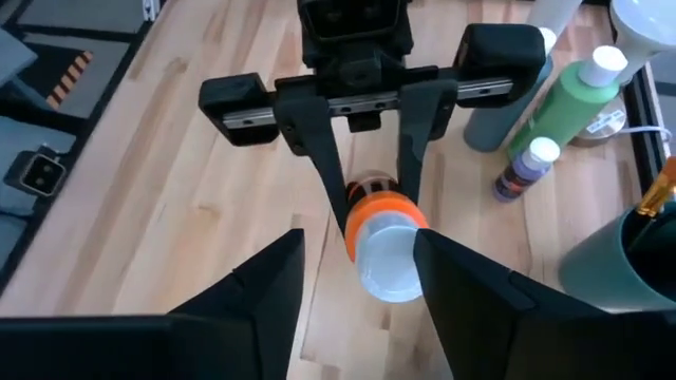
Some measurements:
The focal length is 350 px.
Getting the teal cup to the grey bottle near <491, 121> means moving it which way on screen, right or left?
left
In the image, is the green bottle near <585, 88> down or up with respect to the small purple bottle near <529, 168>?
up
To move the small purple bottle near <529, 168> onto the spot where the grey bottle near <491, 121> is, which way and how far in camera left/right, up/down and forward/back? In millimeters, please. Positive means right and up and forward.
[-16, 56, 50]
